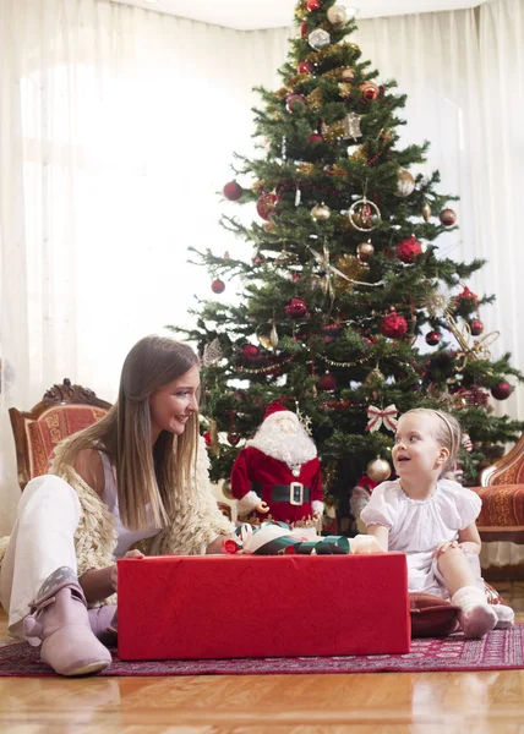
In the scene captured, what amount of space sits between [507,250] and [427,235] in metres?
1.29

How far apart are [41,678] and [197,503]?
800 millimetres

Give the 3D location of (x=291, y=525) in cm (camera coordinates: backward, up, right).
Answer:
(-443, -66, 13)

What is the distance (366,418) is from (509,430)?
2.32 feet

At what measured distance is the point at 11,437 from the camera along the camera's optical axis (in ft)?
17.7

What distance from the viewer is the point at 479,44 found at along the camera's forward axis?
245 inches

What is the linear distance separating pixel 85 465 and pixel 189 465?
322 mm

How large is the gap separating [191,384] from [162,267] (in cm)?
330

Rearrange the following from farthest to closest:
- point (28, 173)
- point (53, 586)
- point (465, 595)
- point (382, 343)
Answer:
1. point (28, 173)
2. point (382, 343)
3. point (465, 595)
4. point (53, 586)

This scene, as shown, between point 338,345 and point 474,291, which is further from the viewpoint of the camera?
point 474,291

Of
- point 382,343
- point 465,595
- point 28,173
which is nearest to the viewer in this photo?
point 465,595

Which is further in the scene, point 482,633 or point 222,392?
point 222,392

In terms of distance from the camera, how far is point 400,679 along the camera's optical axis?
2123 millimetres

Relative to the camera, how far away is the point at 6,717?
6.17 ft

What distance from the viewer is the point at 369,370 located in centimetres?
479

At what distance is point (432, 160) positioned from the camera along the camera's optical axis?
20.5 feet

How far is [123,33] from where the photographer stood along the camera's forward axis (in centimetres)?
602

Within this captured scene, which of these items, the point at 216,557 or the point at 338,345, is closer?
the point at 216,557

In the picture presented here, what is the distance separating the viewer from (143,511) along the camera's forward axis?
283 centimetres

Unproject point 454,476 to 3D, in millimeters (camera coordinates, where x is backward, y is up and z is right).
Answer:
(-4633, -479, 843)

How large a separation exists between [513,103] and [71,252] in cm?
266

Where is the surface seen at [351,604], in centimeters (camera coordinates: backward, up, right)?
(-245, -55, 21)

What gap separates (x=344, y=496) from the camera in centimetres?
504
